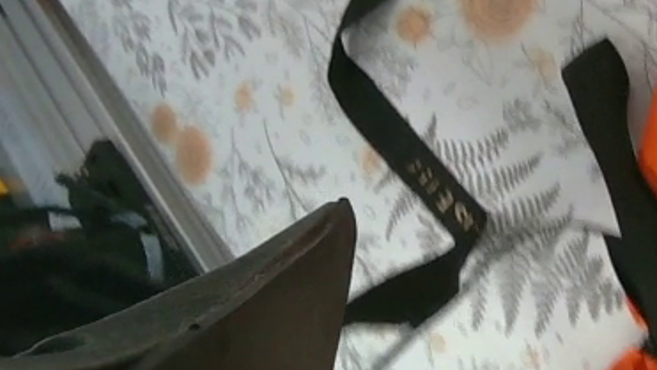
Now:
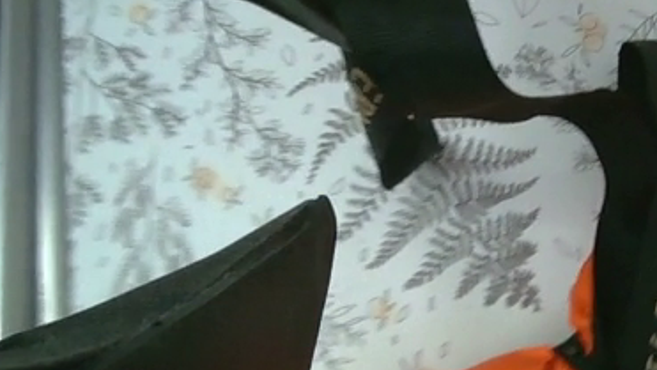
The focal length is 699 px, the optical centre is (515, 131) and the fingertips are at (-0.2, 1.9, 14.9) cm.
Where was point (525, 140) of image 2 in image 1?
[547, 179]
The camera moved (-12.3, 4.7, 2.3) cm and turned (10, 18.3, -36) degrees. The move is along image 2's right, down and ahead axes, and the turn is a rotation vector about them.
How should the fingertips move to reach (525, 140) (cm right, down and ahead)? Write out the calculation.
In image 1: (547, 179)
Lens distortion: small
Without the rotation = (547, 179) rotated by (-10, -18.3, 36) degrees = (254, 241)
Parallax in x = 254 - 525 = -271 px
Pixels from centre = 254 - 515 = -261 px
Depth = (focal length · move right - pixels from centre · move ahead) / parallax = (699 · (-12.3) - (-261) · 2.3) / (-271) = (-8597.7 - (-600.3)) / (-271) = -7997.4 / (-271) = 29.5 cm
Right of the camera = (x - centre x) · depth / focal length = (525 - 515) · 29.5 / 699 = 0.4 cm
Down from the camera = (y - centre y) · depth / focal length = (140 - 131) · 29.5 / 699 = 0.4 cm
From the fingertips = (right, down, depth) - fingertips = (0.4, 0.4, 29.5) - (-0.2, 1.9, 14.9) = (0.6, -1.5, 14.6) cm
Would the fingertips close on that exact spot? no
